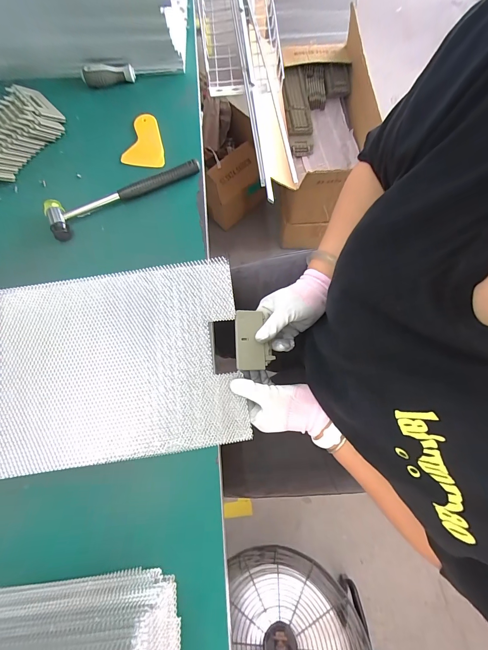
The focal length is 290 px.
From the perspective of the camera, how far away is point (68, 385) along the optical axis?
396mm

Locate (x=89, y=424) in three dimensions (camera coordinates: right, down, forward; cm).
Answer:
(-20.3, 13.0, 38.0)

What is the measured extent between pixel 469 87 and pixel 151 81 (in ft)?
1.719

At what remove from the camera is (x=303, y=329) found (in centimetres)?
46.5

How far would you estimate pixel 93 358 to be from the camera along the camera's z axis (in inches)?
15.72

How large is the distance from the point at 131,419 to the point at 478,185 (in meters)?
0.414

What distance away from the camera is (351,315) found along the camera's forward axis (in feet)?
0.950

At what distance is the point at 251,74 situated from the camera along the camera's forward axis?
75.8cm

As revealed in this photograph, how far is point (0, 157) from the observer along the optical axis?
0.447 meters

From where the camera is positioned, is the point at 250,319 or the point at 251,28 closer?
the point at 250,319

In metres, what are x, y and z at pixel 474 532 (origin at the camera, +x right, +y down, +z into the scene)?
(0.161, 0.145, 0.202)

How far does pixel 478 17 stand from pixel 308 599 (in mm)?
1098

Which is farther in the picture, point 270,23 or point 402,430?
point 270,23

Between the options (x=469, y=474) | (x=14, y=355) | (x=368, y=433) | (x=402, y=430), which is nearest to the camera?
(x=469, y=474)

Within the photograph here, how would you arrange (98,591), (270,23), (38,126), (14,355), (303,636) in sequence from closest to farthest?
(98,591), (14,355), (38,126), (303,636), (270,23)

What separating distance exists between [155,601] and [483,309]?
0.412m

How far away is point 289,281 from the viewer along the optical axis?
57.0cm

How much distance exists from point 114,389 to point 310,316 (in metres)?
0.292

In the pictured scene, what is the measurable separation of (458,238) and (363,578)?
121.8 cm

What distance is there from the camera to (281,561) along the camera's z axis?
85.2 cm

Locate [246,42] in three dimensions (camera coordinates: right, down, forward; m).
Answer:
(0.008, -0.766, 0.785)

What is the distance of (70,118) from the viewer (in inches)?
19.22

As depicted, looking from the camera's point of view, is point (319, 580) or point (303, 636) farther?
point (319, 580)
